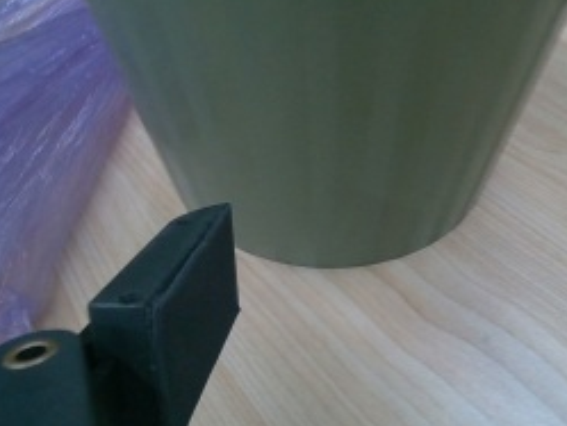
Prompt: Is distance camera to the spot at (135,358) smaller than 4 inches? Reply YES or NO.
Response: YES

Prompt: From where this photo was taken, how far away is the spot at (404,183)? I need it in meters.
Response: 0.168 meters

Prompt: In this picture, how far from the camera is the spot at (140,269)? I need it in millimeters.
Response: 79 millimeters

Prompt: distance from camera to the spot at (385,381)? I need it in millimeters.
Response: 176 millimeters

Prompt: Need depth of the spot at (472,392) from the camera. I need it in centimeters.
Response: 17.0 centimeters

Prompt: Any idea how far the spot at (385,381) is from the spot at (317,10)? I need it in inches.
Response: 5.0 inches

